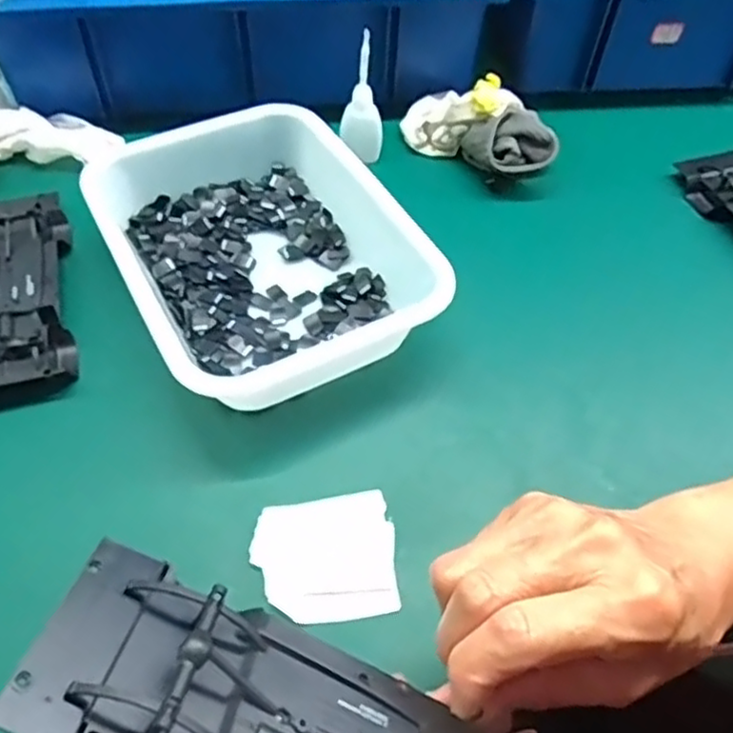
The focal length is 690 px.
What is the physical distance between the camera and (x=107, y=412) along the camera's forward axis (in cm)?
44.0

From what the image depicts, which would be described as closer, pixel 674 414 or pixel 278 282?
pixel 674 414

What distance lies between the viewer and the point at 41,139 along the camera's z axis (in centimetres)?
57.7

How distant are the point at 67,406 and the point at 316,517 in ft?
0.588

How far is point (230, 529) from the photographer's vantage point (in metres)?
0.396

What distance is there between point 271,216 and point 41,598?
0.315 metres

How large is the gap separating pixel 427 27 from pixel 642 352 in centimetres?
33.6

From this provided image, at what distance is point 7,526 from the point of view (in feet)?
1.304

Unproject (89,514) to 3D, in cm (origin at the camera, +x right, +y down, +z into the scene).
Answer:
(-16.2, 8.6, 40.1)

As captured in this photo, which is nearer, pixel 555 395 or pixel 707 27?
pixel 555 395

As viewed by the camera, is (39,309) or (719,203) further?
(719,203)

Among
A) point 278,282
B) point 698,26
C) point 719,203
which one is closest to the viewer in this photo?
point 278,282

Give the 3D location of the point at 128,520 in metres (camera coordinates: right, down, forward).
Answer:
(-0.138, 0.089, 0.399)

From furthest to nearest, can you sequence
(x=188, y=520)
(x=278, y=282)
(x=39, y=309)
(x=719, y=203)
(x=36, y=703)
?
(x=719, y=203) > (x=278, y=282) > (x=39, y=309) > (x=188, y=520) > (x=36, y=703)

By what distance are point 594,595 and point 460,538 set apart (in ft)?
0.510

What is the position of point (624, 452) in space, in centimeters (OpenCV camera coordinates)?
(16.4, 5.5, 44.3)

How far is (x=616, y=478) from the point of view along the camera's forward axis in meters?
0.428

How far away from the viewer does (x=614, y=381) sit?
48.4cm

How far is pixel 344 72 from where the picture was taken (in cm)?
61.3

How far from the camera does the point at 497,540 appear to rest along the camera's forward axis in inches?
10.95

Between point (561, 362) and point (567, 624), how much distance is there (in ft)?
0.893

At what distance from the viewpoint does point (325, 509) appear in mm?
404

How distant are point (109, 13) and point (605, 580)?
539 millimetres
